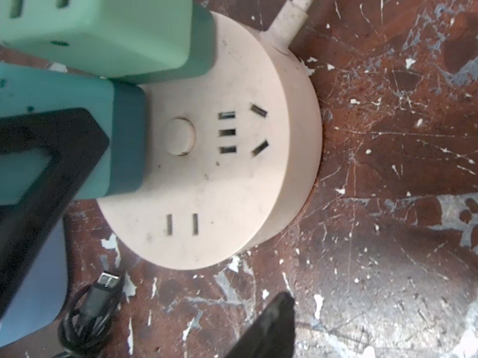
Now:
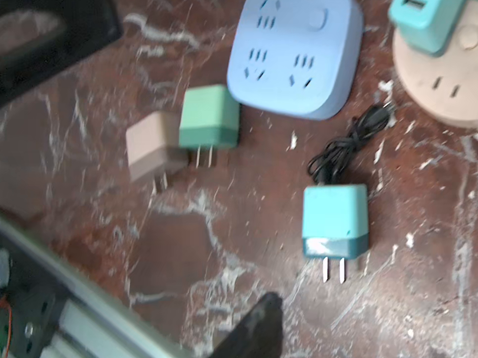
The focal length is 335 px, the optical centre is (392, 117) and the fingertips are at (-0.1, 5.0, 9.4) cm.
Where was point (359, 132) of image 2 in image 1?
[76, 340]
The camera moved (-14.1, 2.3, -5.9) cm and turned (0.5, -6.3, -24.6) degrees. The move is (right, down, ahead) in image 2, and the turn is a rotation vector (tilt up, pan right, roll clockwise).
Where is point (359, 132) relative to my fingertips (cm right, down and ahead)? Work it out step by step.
In image 1: (76, 340)
Lens distortion: small
With the camera's turn undone = (76, 340) rotated by (-0.5, 6.3, 24.6) degrees = (82, 191)
Shift in x = 82 - 359 = -277 px
Pixels from centre = 82 - 392 = -310 px
Depth = (focal length * move right - pixels from centre * move ahead) / shift = (335 * (-14.1) - (-310) * (-5.9)) / (-277) = (-4723.5 - 1829) / (-277) = -6552.5 / (-277) = 23.7 cm
Right of the camera = (x - centre x) * depth / focal length = (359 - 392) * 23.7 / 335 = -2.3 cm
Down from the camera = (y - centre y) * depth / focal length = (132 - 117) * 23.7 / 335 = 1.1 cm
Offset = (right, down, depth) - fingertips = (-2.3, 1.1, 23.7) - (-0.1, 5.0, 9.4) = (-2.2, -3.9, 14.3) cm
If I closed now, would that point be between the fingertips? no
